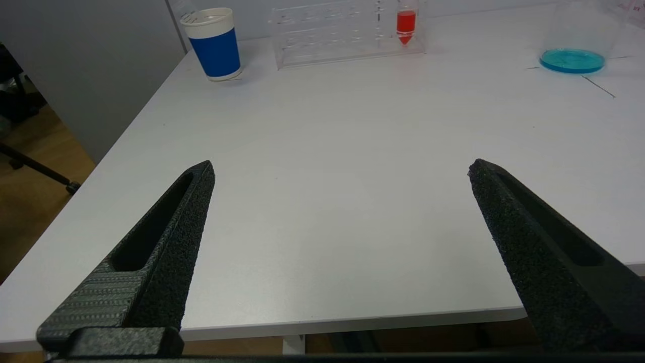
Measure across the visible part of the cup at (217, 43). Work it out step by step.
Real size ≈ 6.7 cm
Endpoints: (193, 48), (236, 41)
Apparent size = sqrt((236 - 193)^2 + (48 - 41)^2) = 44 px
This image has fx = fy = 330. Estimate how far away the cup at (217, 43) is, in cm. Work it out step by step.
Depth = focal length * real size / apparent size = 330 * 6.7 / 44 = 50.2 cm
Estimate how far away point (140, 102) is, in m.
0.854
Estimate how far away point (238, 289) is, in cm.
24.0
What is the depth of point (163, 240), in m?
0.083
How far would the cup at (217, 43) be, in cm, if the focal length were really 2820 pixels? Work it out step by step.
Depth = focal length * real size / apparent size = 2820 * 6.7 / 44 = 429.4 cm
